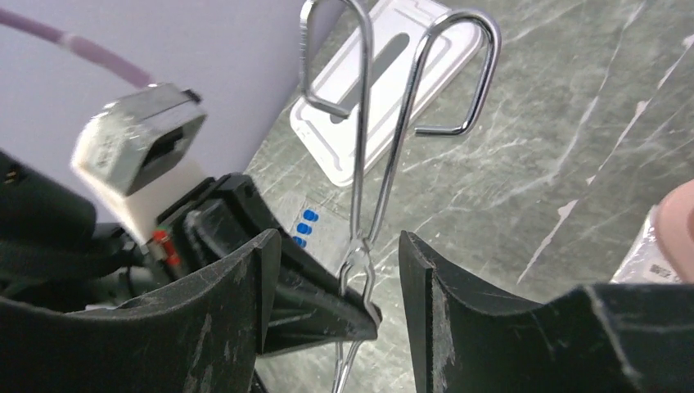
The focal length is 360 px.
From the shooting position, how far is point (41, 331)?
40 mm

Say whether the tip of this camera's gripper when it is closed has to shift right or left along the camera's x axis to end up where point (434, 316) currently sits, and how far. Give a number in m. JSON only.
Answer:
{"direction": "right", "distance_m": 0.026}

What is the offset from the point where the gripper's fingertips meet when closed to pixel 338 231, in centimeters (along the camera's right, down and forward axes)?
(-1.6, 3.4, 36.1)

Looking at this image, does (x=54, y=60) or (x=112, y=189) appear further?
(x=54, y=60)

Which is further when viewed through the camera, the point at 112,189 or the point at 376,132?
the point at 376,132

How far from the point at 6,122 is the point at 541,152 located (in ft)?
2.16

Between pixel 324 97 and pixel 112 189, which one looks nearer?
pixel 112 189

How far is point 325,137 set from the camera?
0.57 meters

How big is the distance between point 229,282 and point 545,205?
1.165ft

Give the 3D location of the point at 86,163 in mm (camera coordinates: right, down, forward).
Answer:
(-117, -14, 153)

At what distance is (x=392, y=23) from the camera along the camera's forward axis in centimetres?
55.1

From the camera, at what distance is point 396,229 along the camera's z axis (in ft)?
1.50

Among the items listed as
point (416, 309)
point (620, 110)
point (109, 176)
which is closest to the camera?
point (416, 309)

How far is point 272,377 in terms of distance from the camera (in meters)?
0.51

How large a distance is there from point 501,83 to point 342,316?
35.8cm

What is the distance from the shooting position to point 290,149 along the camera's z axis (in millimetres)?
627

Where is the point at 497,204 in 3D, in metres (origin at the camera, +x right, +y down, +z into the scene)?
(0.160, 0.011, 0.392)

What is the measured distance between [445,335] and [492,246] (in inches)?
13.07

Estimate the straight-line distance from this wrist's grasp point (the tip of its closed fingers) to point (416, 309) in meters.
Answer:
0.05

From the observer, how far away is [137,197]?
0.17 metres

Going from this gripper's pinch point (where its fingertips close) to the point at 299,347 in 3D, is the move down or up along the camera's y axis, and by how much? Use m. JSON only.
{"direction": "down", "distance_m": 0.073}

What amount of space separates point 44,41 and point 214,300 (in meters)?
0.55

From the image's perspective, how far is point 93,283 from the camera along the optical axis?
0.21m

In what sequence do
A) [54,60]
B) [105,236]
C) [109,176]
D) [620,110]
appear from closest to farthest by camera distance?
1. [109,176]
2. [105,236]
3. [620,110]
4. [54,60]

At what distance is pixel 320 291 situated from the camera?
0.20 meters

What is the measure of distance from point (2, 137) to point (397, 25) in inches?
22.22

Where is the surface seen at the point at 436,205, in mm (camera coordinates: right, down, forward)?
(101, 13, 434)
